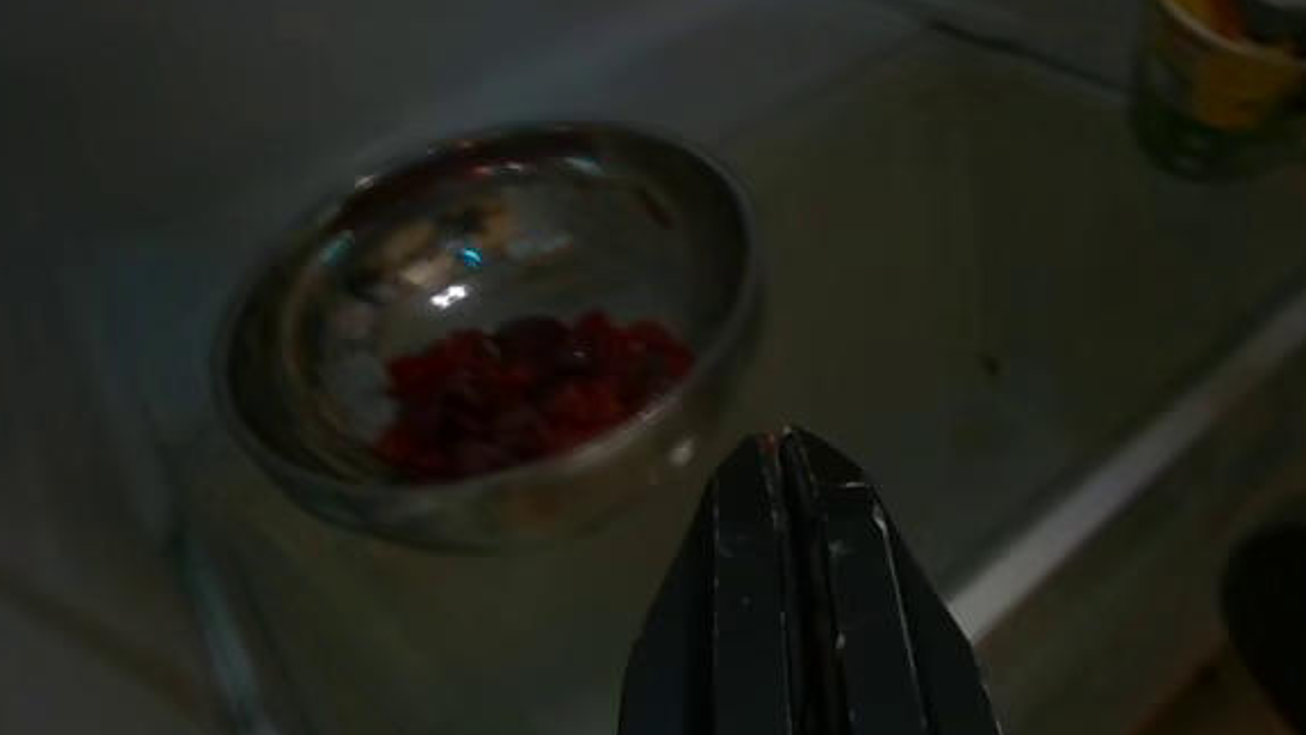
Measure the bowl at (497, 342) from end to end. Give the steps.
Real span ≈ 15.9 cm
Edges: (246, 449), (755, 233)
Span in the image = √((755 - 246)² + (449 - 233)²) = 553 px
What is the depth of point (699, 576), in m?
0.082
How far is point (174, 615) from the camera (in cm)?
28.6
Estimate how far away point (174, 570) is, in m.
0.307
